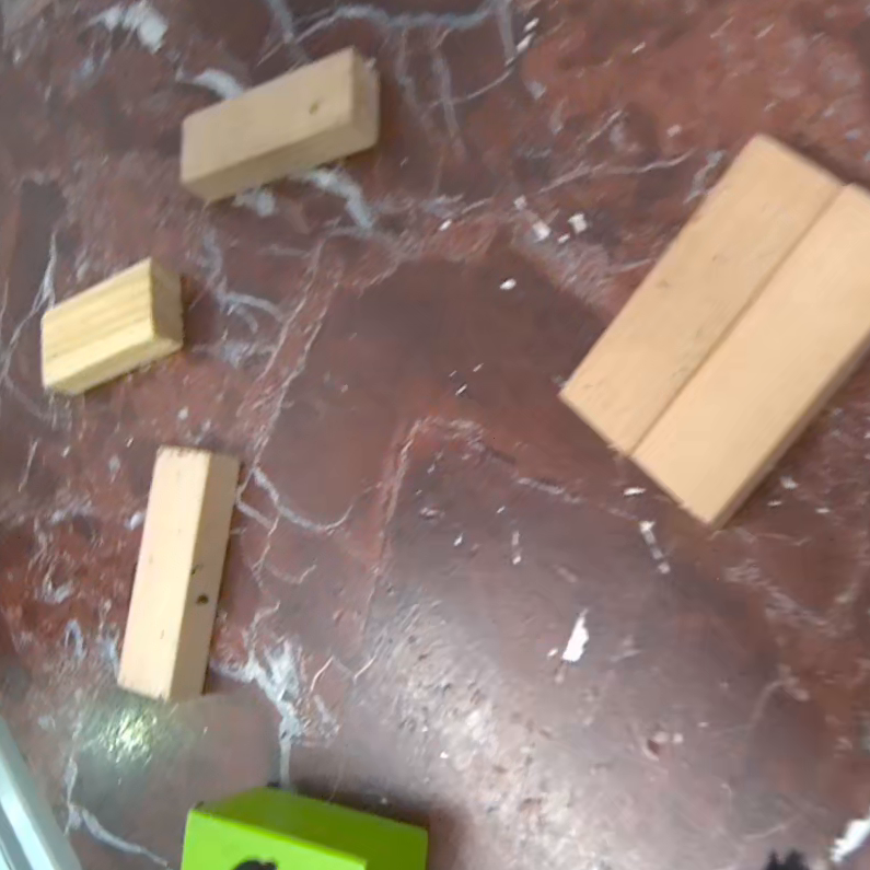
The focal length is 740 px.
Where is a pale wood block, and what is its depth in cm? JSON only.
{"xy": [854, 269], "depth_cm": 16.3}
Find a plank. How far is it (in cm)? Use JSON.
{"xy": [116, 324], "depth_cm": 27.2}
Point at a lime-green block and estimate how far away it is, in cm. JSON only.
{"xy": [350, 862], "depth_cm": 18.1}
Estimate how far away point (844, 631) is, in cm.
16.8
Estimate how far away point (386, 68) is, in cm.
25.1
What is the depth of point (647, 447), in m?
0.178
